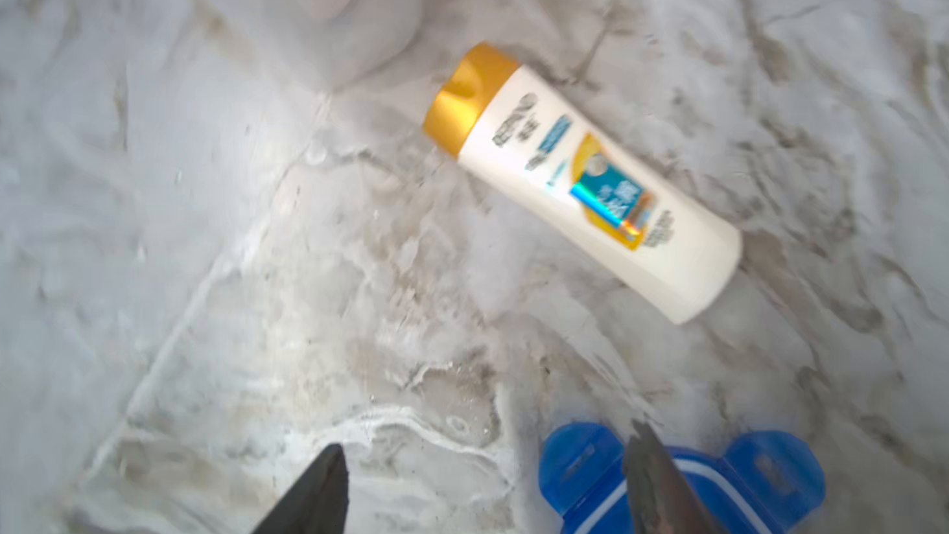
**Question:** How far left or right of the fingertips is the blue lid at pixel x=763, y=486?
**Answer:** 4.0 in to the right

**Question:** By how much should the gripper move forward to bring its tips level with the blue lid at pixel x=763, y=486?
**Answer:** 1.6 in

